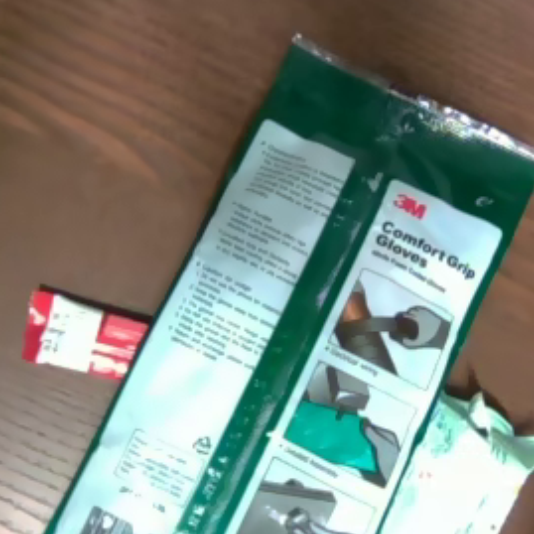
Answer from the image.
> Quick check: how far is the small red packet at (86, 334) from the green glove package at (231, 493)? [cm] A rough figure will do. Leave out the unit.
10
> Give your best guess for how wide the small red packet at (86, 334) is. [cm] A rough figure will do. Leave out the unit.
3
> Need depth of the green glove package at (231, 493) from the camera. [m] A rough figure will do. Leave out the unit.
0.28
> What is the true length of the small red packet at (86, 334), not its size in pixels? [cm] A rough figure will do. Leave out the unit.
5
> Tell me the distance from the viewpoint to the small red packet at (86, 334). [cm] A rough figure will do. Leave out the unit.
30
